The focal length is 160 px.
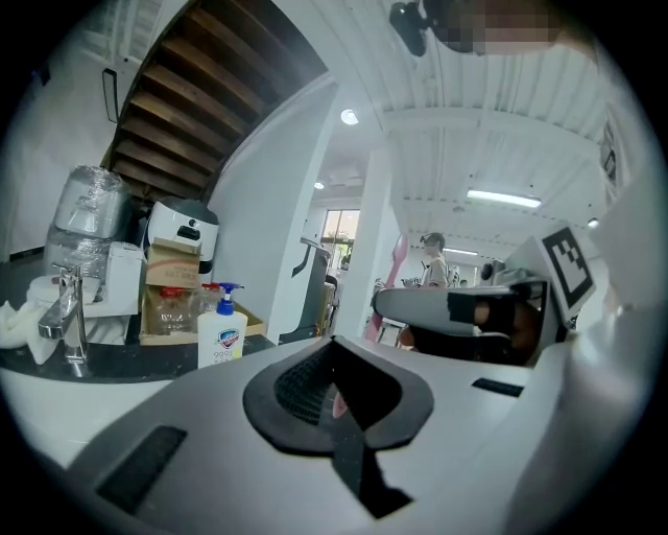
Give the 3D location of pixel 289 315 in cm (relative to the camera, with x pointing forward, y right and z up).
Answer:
(122.5, -35.5, -41.4)

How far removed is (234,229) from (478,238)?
535.5 cm

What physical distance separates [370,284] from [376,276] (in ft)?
0.44

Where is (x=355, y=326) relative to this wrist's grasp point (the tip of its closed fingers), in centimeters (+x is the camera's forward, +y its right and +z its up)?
(129.5, 19.9, -52.9)

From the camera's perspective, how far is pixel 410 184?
245.2 centimetres

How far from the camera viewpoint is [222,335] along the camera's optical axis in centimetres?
22.1

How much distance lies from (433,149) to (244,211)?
231.2 centimetres

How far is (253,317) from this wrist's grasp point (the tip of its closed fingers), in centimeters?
88.2

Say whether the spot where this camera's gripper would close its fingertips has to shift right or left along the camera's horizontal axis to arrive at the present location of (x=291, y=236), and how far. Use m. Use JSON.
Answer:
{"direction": "left", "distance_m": 0.230}

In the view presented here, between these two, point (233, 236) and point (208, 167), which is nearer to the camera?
point (233, 236)

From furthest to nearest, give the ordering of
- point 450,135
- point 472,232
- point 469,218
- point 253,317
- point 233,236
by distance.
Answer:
1. point 472,232
2. point 469,218
3. point 450,135
4. point 233,236
5. point 253,317

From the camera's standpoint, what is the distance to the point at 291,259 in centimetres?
84.4

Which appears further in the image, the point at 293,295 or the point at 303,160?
the point at 293,295

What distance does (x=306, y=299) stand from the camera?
136.1cm

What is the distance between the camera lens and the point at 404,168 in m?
2.11

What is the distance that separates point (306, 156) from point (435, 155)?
74.74 inches

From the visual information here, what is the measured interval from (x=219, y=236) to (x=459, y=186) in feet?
10.96

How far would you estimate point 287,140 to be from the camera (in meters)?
1.01

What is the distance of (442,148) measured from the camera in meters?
1.49

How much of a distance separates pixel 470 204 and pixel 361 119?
8.290ft

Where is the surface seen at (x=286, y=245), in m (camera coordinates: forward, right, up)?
(0.799, -0.244, 0.101)

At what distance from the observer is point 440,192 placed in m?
2.35

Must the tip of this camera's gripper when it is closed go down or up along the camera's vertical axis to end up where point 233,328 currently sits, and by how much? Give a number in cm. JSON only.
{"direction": "down", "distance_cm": 5.9}

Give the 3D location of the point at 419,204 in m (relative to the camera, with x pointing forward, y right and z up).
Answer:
(2.905, 1.775, 1.244)

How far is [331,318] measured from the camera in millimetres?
1857

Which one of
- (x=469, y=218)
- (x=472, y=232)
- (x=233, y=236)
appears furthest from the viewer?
(x=472, y=232)

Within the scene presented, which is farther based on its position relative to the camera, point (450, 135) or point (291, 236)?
point (450, 135)
